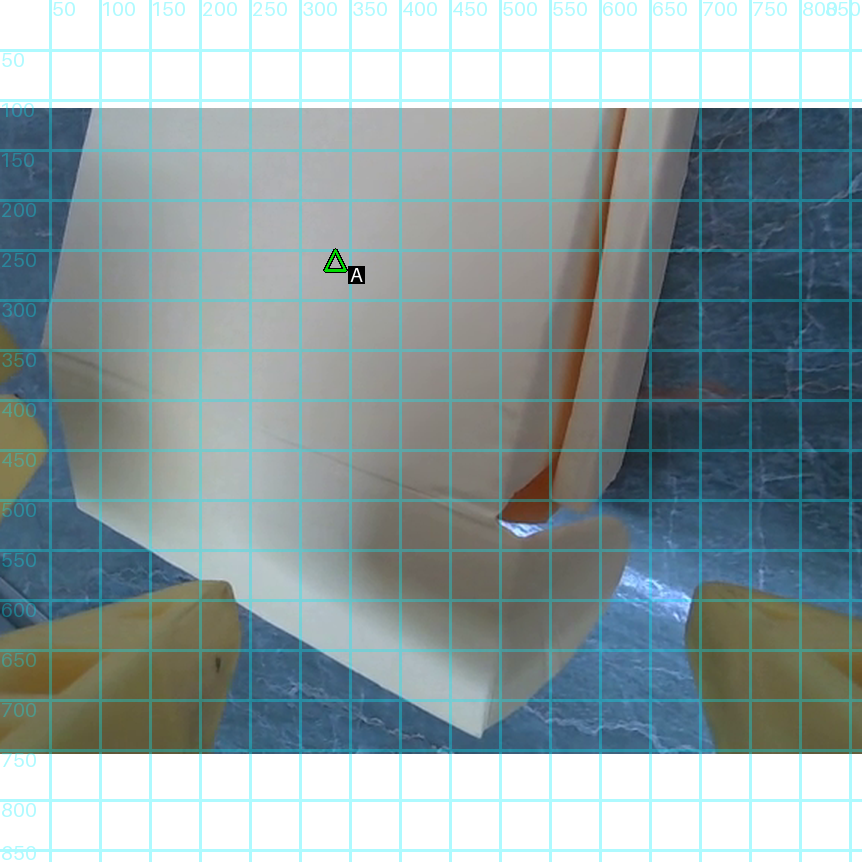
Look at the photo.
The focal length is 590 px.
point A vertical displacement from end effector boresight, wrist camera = 4.5 cm up
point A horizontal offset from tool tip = 2.5 cm to the left
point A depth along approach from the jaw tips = 4.5 cm
